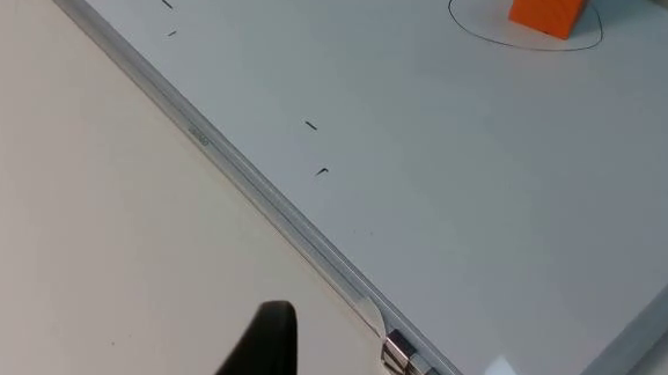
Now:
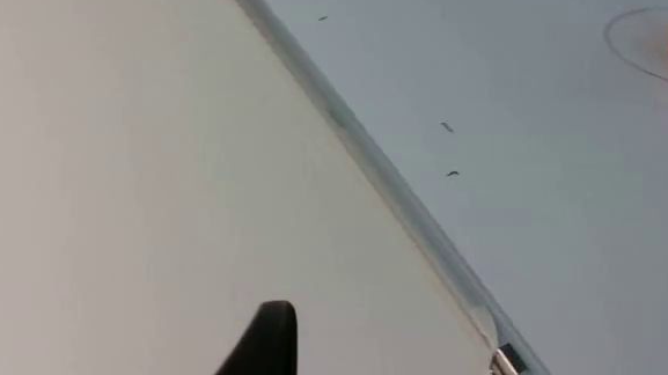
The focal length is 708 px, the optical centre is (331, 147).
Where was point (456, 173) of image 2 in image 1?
[326, 170]
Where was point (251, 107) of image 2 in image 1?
[110, 136]
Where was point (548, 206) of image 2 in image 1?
[417, 187]
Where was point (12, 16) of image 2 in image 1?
out of view
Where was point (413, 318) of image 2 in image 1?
[303, 323]
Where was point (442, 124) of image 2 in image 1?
[306, 123]
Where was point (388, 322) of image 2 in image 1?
hidden
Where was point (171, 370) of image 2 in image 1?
out of view
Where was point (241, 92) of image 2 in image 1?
[97, 122]
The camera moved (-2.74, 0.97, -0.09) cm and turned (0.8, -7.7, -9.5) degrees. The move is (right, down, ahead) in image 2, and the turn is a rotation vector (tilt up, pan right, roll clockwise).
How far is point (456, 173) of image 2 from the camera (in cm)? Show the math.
In image 1: (326, 170)
Lens distortion: small
Corrected for the turn = (326, 170) rotated by (-0.8, 7.7, 9.5) degrees = (417, 187)
Parallax in x = 417 - 456 = -39 px
Pixels from centre = 417 - 331 = 86 px
Depth = (focal length * move right - pixels from centre * move ahead) / parallax = (708 * (-2.74) - 86 * (-0.09)) / (-39) = (-1939.92 - (-7.74)) / (-39) = -1932.18 / (-39) = 49.5 cm
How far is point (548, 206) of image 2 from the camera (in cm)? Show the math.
In image 1: (417, 187)
Lens distortion: small
Corrected for the turn = (417, 187) rotated by (-0.8, 7.7, 9.5) degrees = (507, 220)
Parallax in x = 507 - 548 = -41 px
Pixels from centre = 507 - 331 = 176 px
Depth = (focal length * move right - pixels from centre * move ahead) / parallax = (708 * (-2.74) - 176 * (-0.09)) / (-41) = (-1939.92 - (-15.84)) / (-41) = -1924.08 / (-41) = 46.9 cm
